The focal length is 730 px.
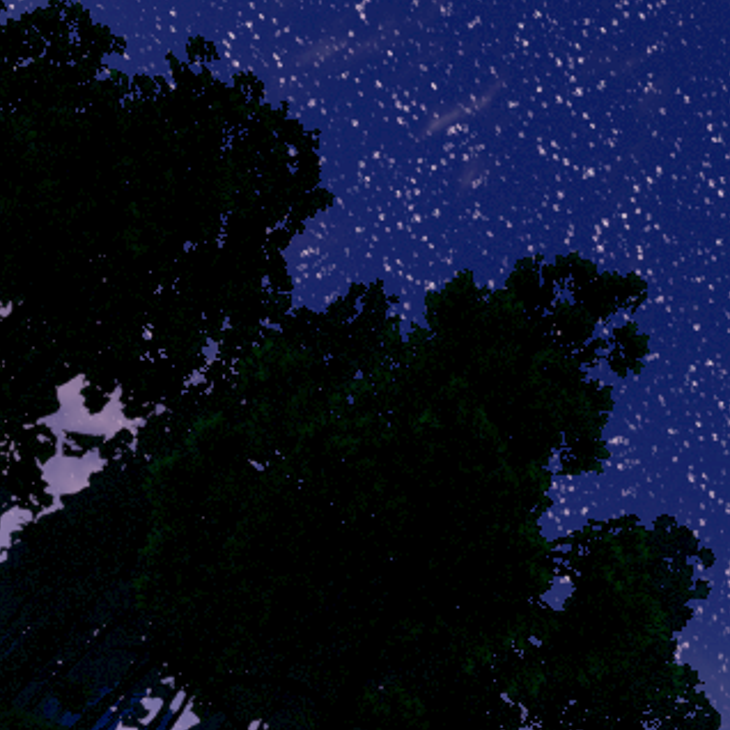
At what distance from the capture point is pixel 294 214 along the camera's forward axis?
45.4m

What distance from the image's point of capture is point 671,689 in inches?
416

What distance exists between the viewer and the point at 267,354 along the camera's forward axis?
1103 centimetres

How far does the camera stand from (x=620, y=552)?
996 centimetres

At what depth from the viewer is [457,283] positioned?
15232 mm

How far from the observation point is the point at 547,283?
61.3 feet
